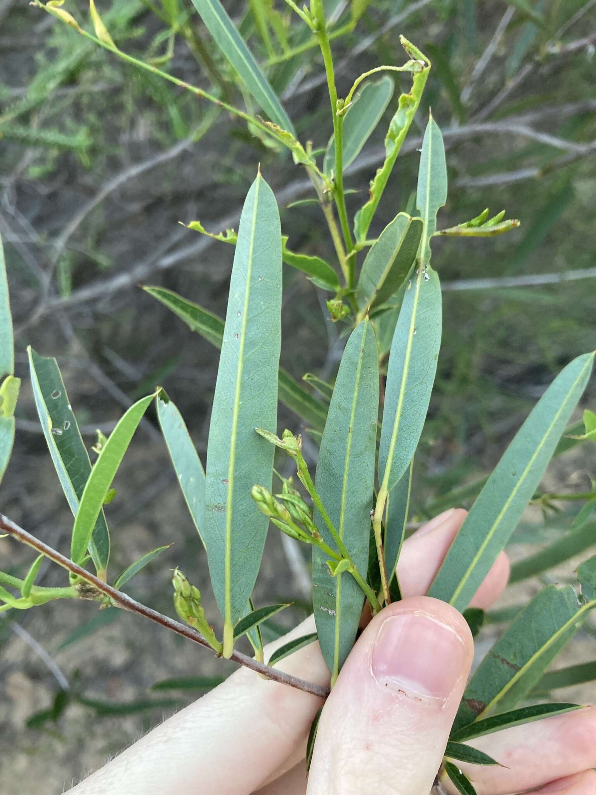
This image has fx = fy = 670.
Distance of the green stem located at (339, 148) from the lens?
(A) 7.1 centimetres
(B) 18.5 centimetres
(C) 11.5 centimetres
C
